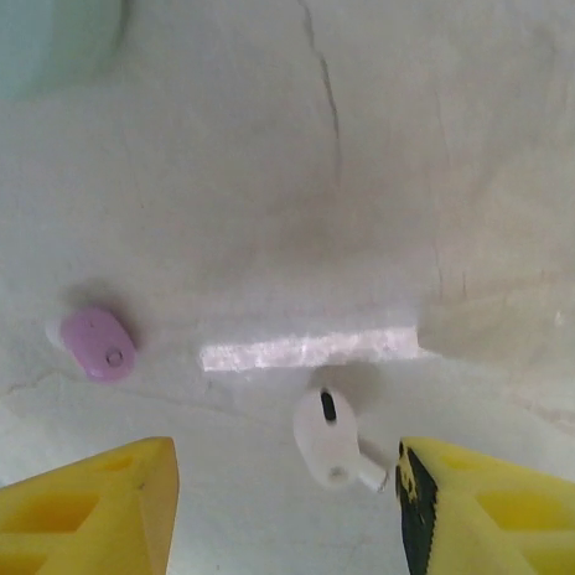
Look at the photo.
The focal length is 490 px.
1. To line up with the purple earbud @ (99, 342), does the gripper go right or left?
Left
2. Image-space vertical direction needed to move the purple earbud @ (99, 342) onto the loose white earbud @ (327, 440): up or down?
Down
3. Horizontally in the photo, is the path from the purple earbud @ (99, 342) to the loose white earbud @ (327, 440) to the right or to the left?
Right
